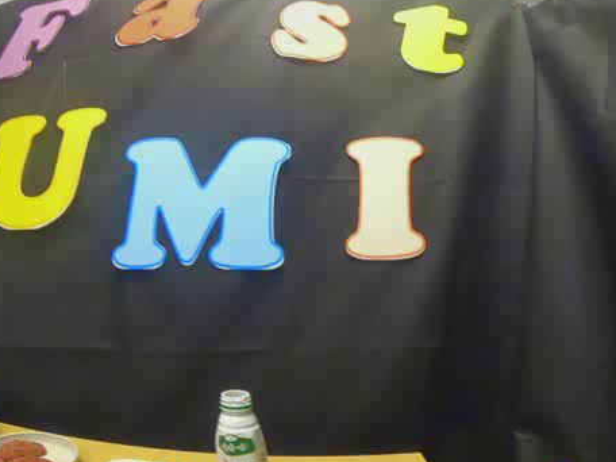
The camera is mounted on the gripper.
| camera depth of the point at 206,220 | 90 cm |
| the point at 409,318 distance from lens | 87 cm |
| camera depth of the point at 332,4 | 107 cm |
| distance the point at 481,435 to the small bottle located at 239,450 | 62 cm |
| nearer item, the point at 120,426 vs the small bottle located at 239,450 | the small bottle located at 239,450 |
| more distant of the point at 170,418 / the point at 432,91 | the point at 432,91 |
| straight-line distance the point at 120,426 to the point at 206,220 | 51 cm |
| estimated 3D distance, the point at 332,4 to the point at 409,318 | 95 cm |
